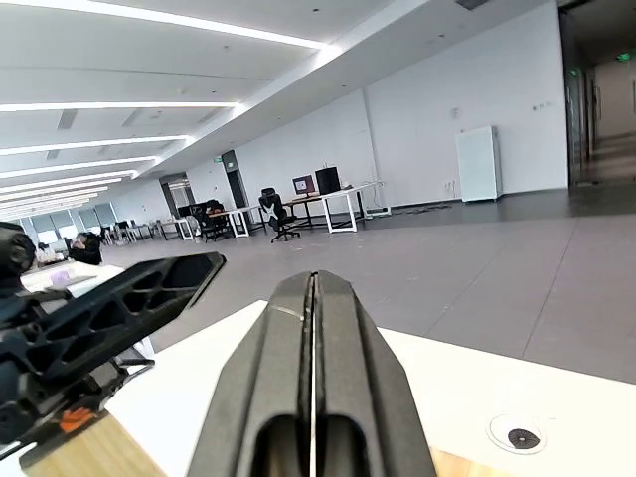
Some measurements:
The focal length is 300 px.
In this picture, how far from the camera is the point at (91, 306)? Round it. 6 inches.
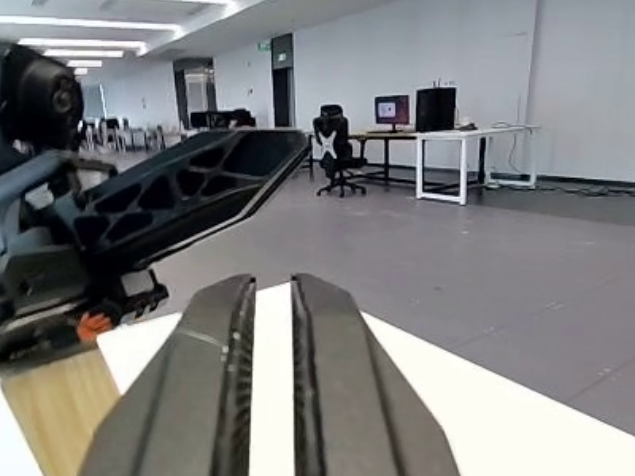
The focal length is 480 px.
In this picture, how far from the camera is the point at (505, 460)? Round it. 17 inches.
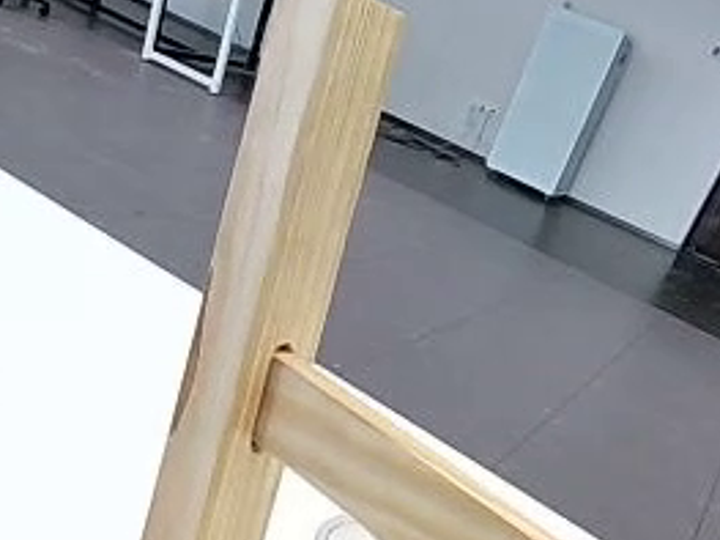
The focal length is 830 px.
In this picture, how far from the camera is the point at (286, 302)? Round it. 8 inches.
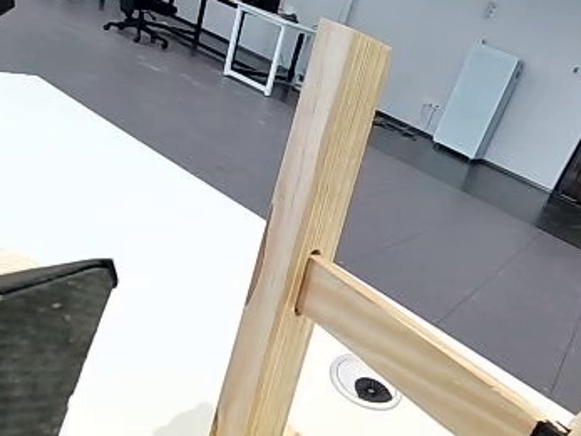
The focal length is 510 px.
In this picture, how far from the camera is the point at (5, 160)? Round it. 21 inches.
